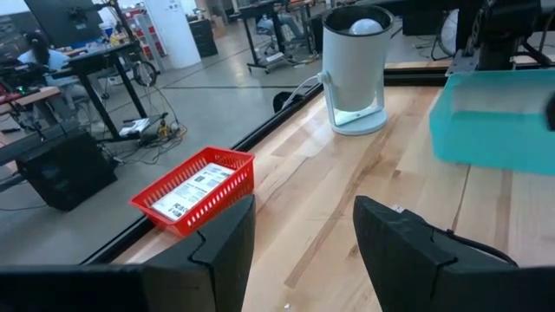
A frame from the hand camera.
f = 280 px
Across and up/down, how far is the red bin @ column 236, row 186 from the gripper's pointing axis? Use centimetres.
8.7 cm left, then 15.5 cm down
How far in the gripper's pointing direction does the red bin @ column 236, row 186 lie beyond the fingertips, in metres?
0.346 m
